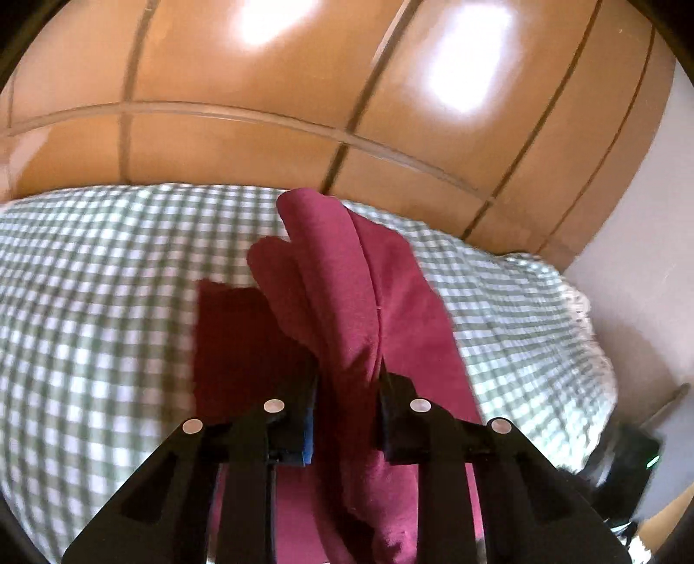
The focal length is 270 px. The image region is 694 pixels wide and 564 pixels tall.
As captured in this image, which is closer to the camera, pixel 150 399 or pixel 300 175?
pixel 150 399

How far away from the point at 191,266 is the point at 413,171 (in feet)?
1.390

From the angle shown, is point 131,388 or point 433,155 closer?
point 131,388

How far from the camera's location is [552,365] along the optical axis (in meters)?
0.439

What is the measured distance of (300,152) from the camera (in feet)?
1.321

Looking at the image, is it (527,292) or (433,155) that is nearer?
(433,155)

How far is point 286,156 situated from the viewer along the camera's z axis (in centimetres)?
40.1

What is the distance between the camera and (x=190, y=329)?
8.94 inches

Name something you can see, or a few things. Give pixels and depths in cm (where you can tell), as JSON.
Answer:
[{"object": "red cloth", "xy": [347, 283], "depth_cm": 11.9}, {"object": "bed", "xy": [87, 303]}]

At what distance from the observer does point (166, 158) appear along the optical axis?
33.3 centimetres

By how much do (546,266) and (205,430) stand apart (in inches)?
36.24

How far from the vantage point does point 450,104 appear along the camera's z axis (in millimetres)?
371

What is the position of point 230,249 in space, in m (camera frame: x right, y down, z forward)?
(-0.145, -0.053, 0.313)

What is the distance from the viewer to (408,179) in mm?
488

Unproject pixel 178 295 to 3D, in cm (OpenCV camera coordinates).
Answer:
(-17.5, 0.5, 24.4)

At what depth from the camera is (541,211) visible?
0.628 metres

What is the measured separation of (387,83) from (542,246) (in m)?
0.803

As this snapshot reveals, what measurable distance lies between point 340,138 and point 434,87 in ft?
0.640
